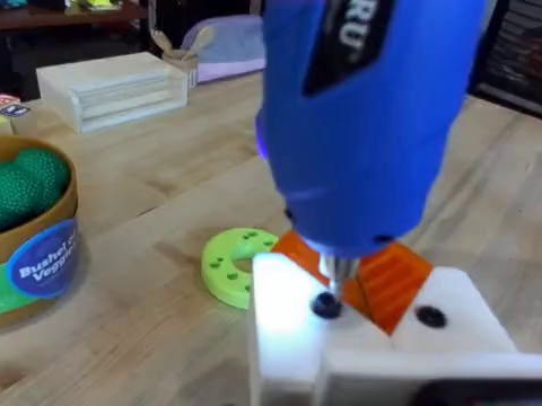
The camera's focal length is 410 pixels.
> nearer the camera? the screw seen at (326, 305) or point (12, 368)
the screw seen at (326, 305)
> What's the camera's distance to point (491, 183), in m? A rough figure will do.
0.60 m
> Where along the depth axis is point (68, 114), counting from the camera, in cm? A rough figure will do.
53 cm
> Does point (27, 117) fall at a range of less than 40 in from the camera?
yes
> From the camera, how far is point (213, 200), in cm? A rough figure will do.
46 cm
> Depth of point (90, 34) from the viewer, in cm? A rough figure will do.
320 cm
